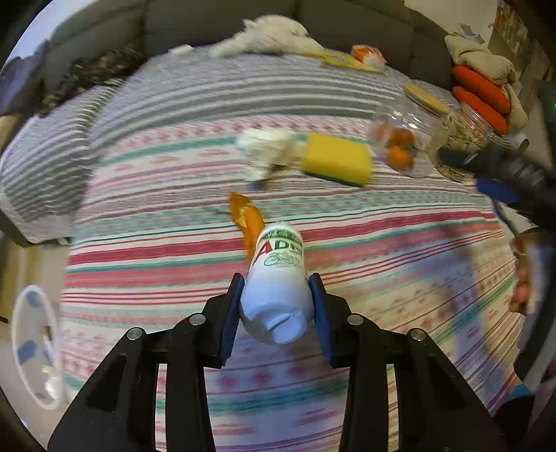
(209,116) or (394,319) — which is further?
(209,116)

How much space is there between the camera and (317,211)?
234 millimetres

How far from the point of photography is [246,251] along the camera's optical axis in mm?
200

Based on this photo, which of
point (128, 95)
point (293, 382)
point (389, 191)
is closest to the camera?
point (293, 382)

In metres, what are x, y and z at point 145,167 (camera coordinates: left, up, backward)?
(0.181, 0.082, -0.244)

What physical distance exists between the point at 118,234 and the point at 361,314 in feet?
0.87

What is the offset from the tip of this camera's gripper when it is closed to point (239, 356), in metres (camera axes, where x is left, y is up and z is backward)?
(0.031, -0.069, -0.018)

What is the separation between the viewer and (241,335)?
6.26 inches

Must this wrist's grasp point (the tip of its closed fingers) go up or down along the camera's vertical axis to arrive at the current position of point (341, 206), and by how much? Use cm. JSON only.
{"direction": "up", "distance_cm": 5.9}

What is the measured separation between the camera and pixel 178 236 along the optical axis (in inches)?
7.88

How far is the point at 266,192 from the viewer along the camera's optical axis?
0.791ft

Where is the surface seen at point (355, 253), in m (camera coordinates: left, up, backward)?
(-0.080, -0.027, -0.210)

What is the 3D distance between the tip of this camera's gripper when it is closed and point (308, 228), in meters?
0.10

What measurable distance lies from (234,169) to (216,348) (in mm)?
224

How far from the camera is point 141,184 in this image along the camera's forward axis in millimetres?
230

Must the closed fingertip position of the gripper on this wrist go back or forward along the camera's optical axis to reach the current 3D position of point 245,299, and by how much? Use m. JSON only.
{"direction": "back", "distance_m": 0.033}

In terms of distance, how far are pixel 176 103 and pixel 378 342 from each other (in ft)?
1.29

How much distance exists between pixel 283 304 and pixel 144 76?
57.0cm

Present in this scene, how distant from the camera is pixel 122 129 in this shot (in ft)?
0.89

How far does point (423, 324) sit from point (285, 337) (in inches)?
6.70

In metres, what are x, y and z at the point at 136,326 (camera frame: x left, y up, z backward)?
(0.128, -0.089, -0.147)

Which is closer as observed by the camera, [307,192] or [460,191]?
[307,192]

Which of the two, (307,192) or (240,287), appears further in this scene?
(307,192)

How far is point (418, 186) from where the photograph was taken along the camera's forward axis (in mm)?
283

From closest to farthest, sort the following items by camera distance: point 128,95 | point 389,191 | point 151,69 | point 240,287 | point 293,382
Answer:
point 240,287
point 293,382
point 389,191
point 128,95
point 151,69

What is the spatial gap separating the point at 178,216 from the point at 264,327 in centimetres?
16.5

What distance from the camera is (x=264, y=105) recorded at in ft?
1.04
